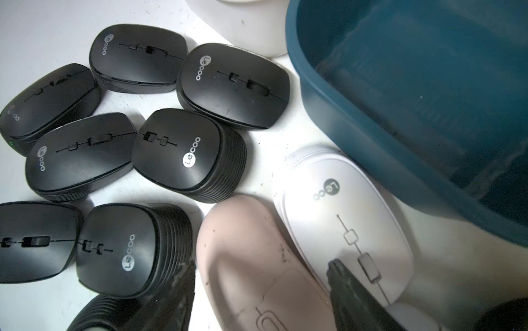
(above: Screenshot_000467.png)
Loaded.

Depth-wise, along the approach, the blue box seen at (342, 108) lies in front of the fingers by 1.8 centimeters.
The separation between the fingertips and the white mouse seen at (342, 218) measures 5.1 centimeters.
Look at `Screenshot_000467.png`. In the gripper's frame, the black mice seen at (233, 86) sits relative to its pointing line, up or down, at 7.4 centimeters up.
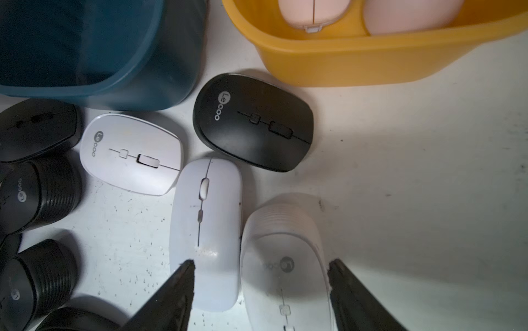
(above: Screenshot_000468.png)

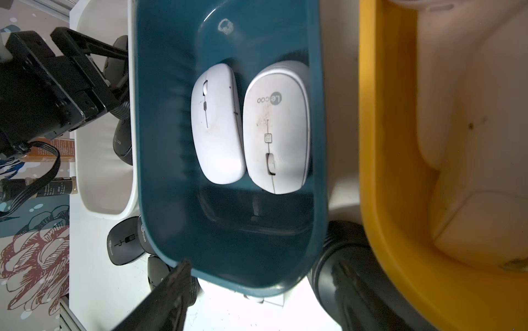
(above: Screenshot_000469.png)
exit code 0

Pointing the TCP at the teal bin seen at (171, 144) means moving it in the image up.
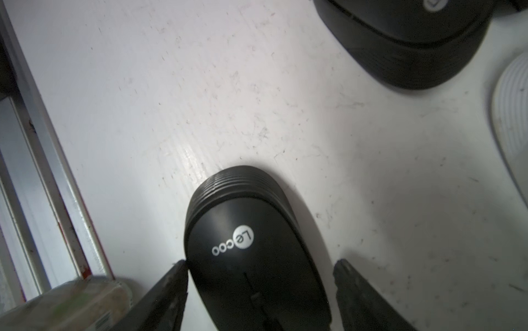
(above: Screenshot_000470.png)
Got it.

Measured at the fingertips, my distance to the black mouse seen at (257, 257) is 1.7 centimeters.
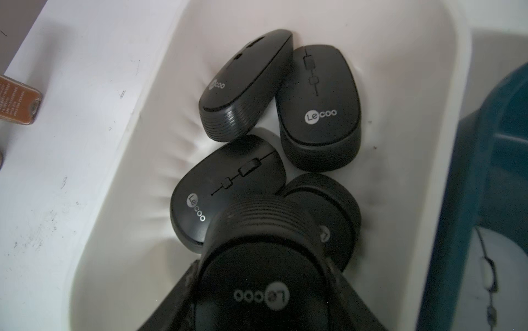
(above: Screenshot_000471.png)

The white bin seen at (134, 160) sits 11.5 centimeters from the camera.
